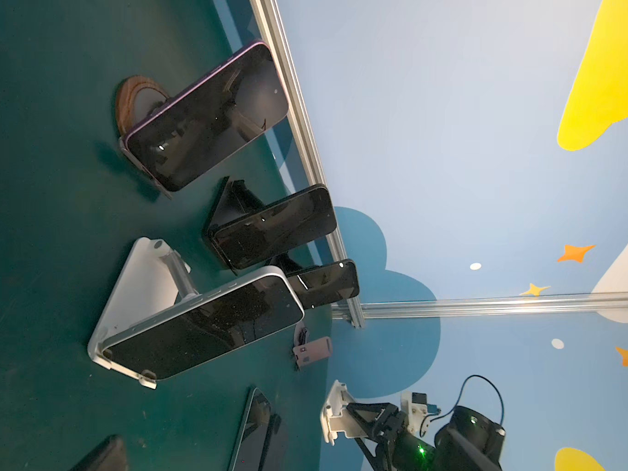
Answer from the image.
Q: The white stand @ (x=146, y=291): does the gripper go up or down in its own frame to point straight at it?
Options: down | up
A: down
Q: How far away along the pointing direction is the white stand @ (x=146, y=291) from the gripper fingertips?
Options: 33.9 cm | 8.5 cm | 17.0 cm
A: 17.0 cm
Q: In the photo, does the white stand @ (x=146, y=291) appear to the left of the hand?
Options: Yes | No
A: Yes
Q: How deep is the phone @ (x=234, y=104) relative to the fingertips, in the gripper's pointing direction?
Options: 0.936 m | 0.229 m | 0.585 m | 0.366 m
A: 0.229 m
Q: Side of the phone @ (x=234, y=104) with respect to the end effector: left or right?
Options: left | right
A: left
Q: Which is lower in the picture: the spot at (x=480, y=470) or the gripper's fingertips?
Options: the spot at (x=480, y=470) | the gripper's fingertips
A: the spot at (x=480, y=470)
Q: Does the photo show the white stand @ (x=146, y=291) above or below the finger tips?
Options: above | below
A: above
